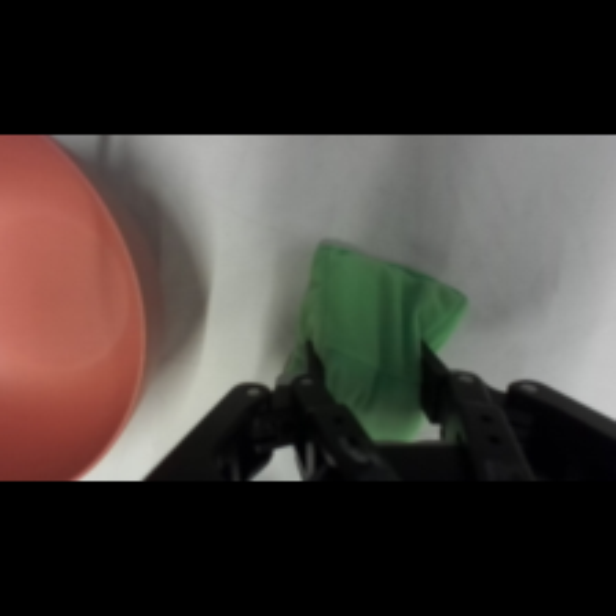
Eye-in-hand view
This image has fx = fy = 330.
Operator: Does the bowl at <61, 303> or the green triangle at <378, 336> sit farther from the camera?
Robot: bowl
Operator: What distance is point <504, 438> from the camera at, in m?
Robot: 0.081
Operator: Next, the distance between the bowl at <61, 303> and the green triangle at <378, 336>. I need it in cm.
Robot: 17.1
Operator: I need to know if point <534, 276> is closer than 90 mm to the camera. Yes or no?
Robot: No.
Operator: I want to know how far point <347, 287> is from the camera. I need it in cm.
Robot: 14.7
